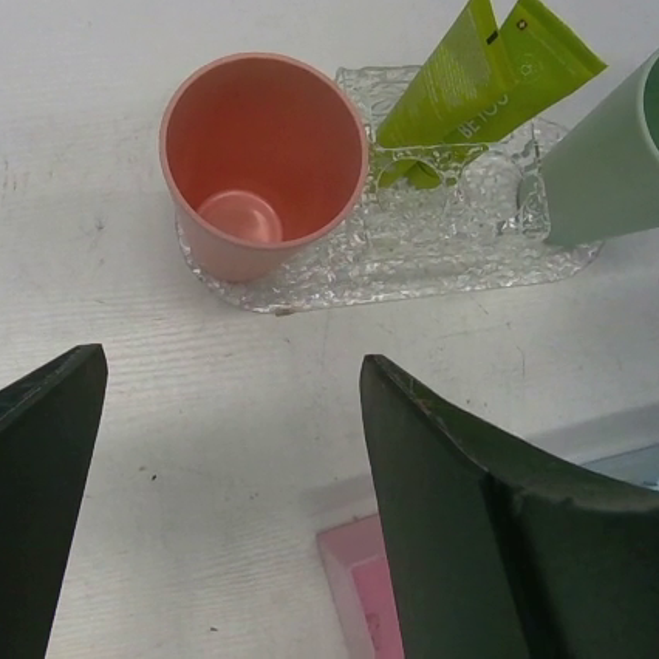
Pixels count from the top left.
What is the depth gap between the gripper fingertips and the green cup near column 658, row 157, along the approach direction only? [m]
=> Around 0.14 m.
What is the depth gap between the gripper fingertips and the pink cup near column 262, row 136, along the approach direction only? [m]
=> Around 0.18 m.
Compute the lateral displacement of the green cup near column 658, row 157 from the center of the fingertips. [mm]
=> Right by 188 mm.
